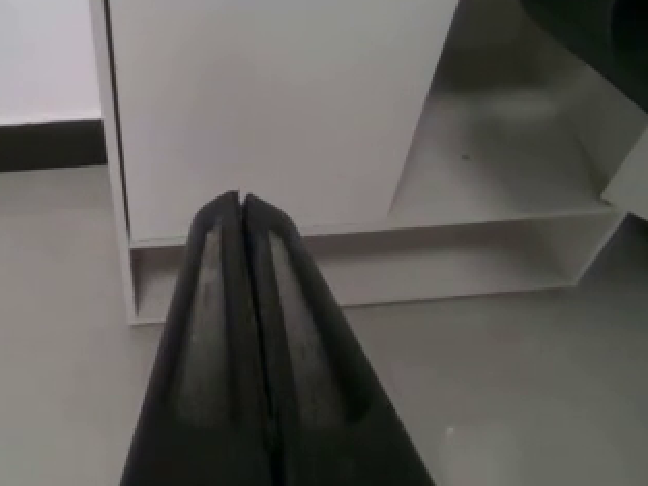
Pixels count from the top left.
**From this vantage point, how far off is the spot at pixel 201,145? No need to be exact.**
About 521 mm.

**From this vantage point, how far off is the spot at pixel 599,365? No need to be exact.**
About 787 mm.

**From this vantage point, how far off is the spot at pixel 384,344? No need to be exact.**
About 744 mm.

